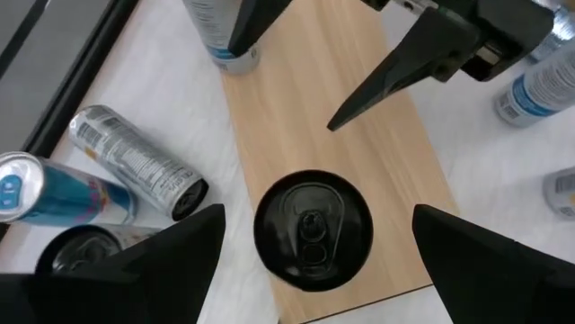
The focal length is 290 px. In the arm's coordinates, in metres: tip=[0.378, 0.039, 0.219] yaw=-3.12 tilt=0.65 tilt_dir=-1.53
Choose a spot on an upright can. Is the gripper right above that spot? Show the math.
Upright can: pixel (313, 230)
Where the gripper would land: (313, 222)
Error right in the picture ≈ 0.000 m
Error up in the picture ≈ -0.003 m
Picture right, in the arm's axes = (cos(yaw), sin(yaw)) = (cos(-3.12), sin(-3.12)) = (-1.000, -0.022)
Picture up, in the arm's axes = (-sin(yaw), cos(yaw)) = (0.022, -1.000)
Move = error right · picture right + error up · picture up = 0.000 · (-1.000, -0.022) + (-0.003) · (0.022, -1.000) = (0.000, 0.003) m
Target = tip + move = (0.378, 0.039) + (0.000, 0.003) = (0.378, 0.042) m
Distance to move = √(0.000² + 0.003²) = 0.003 m
Lined up (within 0.02 m)? 0.003 < 0.02, so yes
